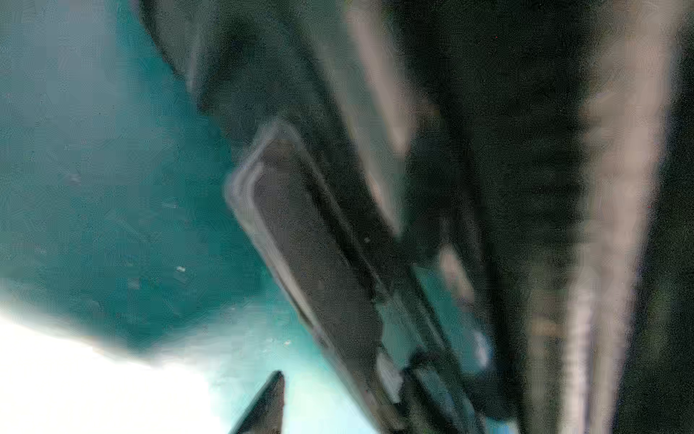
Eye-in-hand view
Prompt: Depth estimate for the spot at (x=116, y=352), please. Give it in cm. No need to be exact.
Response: approximately 8 centimeters

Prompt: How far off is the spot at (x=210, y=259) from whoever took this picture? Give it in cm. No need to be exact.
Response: approximately 10 centimeters

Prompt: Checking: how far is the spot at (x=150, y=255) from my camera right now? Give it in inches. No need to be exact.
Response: approximately 3 inches

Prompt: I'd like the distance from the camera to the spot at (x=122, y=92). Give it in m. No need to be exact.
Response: approximately 0.07 meters

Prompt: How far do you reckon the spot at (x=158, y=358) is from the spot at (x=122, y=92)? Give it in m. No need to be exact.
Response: approximately 0.09 meters

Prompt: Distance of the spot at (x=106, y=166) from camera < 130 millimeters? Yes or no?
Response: yes

